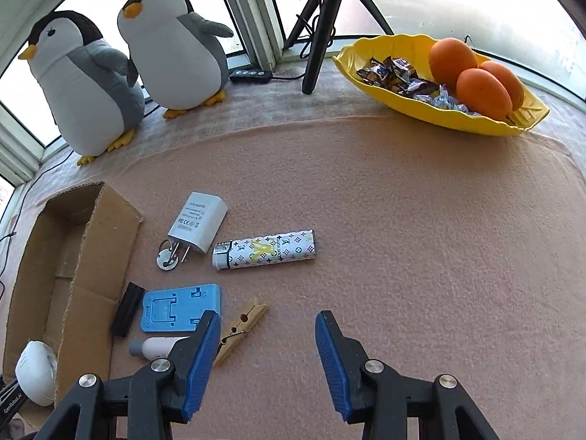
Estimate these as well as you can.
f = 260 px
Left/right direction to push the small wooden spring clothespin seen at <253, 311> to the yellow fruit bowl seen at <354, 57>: right.
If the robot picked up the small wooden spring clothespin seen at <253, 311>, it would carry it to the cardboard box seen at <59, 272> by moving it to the left in the frame.
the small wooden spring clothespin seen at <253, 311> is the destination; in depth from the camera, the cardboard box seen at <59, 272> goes closer
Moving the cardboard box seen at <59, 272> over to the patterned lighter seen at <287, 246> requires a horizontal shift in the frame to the right.
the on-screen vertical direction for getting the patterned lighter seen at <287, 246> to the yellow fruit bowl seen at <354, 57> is up
